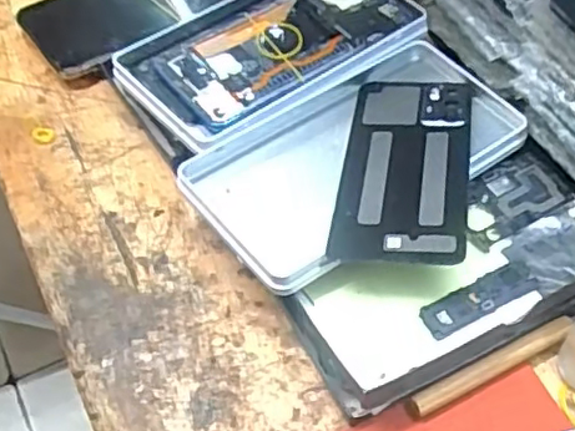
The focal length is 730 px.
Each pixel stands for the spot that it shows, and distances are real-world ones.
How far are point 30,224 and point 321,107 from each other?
7.12 inches

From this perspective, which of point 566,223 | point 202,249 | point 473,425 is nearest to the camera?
point 473,425

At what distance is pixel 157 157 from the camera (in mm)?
471

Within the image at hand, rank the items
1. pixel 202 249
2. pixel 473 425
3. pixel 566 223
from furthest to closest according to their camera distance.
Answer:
pixel 202 249 → pixel 566 223 → pixel 473 425

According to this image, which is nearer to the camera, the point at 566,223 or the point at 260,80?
the point at 566,223

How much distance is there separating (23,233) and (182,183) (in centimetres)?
10.1

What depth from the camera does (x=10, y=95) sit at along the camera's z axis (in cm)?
50.6

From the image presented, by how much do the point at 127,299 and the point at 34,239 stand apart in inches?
2.70

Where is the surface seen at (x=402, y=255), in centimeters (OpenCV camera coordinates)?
(5.7, 2.0, 36.0)

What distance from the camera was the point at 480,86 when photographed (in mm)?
449

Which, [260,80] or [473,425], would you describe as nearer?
[473,425]

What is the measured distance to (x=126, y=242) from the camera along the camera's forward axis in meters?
0.439

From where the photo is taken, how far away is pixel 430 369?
33.8cm

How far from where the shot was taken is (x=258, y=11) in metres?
0.497

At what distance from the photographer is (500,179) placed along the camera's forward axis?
0.418 meters

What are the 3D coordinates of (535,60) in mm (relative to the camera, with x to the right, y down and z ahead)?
(135, -84, 393)

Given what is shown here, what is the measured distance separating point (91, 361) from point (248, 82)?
0.188 meters

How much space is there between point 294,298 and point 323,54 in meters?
0.174

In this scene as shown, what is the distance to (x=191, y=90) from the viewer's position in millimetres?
458

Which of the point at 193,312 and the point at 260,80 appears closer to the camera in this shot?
the point at 193,312

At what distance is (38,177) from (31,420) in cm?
75.8

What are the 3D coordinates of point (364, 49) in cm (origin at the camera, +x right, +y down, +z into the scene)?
(5.0, -10.4, 47.4)

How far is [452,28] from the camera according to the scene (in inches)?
18.71
